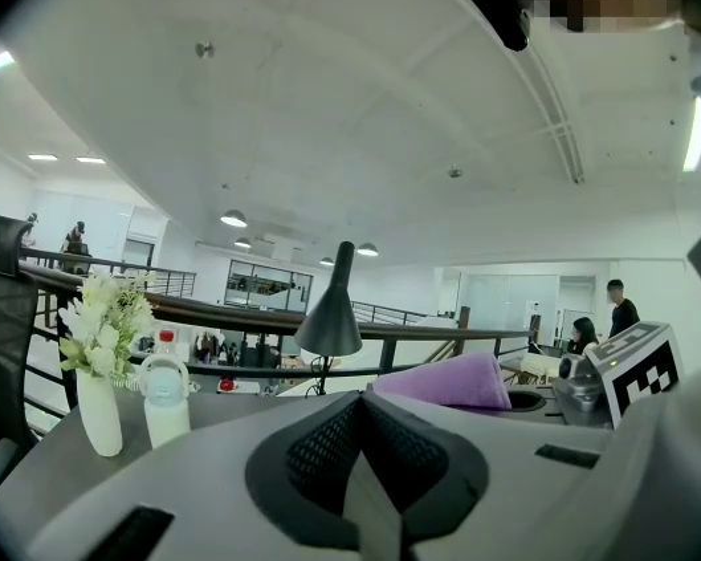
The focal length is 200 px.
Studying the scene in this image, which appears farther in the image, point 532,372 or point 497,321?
point 497,321

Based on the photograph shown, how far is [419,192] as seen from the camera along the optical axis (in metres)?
3.81

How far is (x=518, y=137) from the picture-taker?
1828 millimetres

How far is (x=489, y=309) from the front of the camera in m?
4.49

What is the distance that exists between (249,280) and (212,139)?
495.0cm

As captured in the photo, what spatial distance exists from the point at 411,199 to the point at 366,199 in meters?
1.01

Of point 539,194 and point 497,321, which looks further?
point 497,321

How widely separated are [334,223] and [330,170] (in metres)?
2.03

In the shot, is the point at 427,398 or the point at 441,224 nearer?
the point at 427,398

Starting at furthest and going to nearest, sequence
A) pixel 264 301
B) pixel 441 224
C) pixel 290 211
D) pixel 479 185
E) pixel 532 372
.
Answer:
pixel 264 301 > pixel 290 211 > pixel 441 224 > pixel 479 185 > pixel 532 372

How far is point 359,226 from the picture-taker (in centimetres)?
548.7

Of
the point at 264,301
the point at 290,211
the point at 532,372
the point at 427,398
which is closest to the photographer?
the point at 427,398

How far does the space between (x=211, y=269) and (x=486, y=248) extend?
779.4 centimetres

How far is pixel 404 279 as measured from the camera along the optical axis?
17.986 ft

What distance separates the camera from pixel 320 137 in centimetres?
281.3

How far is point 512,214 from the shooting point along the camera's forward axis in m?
2.79

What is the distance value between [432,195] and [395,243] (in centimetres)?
172.8

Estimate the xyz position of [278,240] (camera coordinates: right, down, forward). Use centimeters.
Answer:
(-225.3, -125.6, 606.8)

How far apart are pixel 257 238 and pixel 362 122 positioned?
4671 millimetres

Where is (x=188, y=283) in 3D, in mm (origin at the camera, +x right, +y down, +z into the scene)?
(-5266, 50, 5550)

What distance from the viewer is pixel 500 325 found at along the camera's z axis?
4.16m

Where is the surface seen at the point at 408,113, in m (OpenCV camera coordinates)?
(0.728, -2.202, 2.109)

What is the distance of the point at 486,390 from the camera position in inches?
4.99
